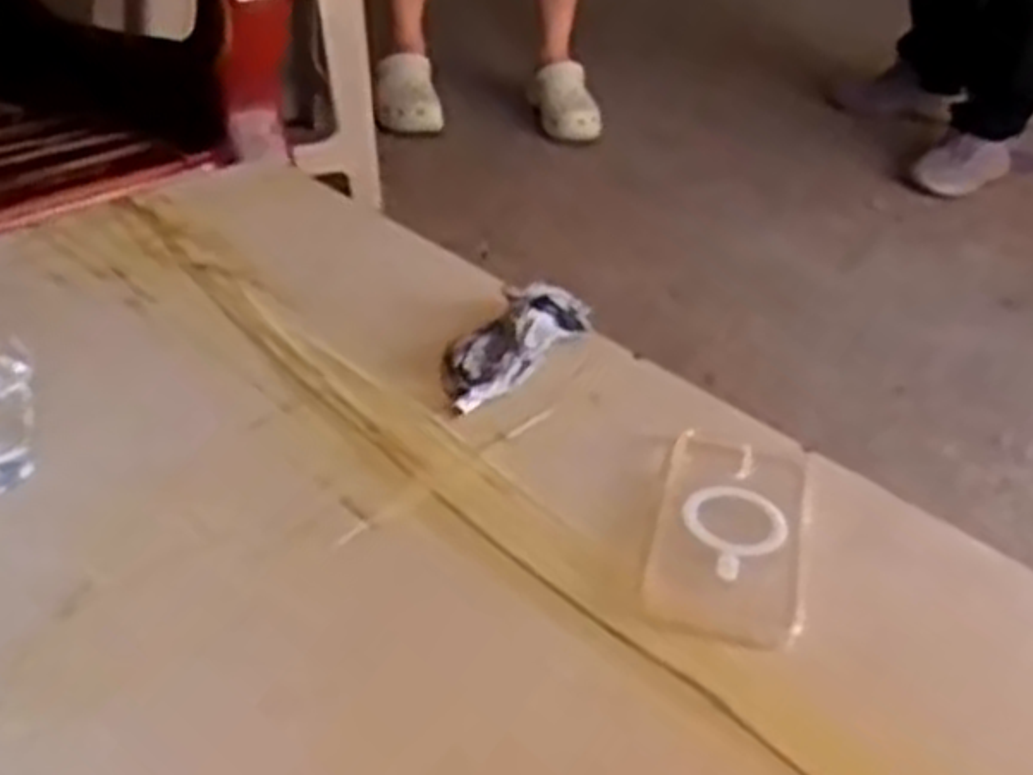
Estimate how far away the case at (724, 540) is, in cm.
70.2
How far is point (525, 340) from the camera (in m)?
0.81
